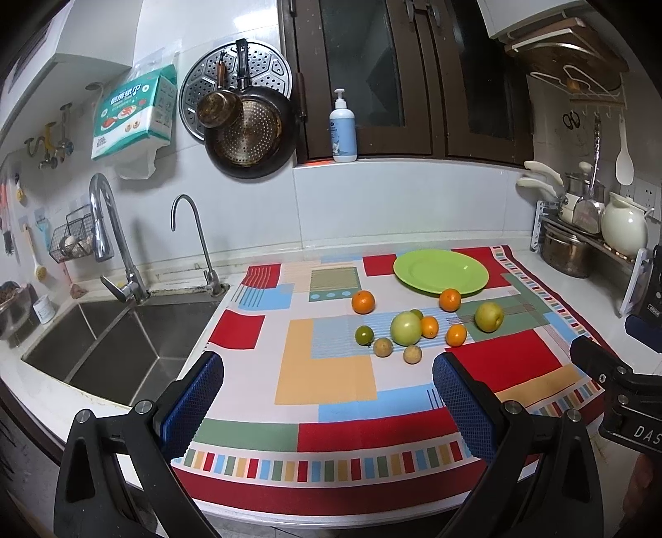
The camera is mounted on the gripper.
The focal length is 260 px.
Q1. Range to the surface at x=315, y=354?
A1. Approx. 36.1 centimetres

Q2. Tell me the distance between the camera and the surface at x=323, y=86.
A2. Approx. 50.5 centimetres

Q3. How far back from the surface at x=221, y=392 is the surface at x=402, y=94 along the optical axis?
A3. Approx. 21.1 centimetres

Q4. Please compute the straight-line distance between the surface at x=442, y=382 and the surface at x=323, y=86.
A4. Approx. 67.5 centimetres

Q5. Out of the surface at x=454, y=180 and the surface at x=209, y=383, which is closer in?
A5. The surface at x=209, y=383

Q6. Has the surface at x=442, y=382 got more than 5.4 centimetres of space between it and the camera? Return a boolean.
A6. True

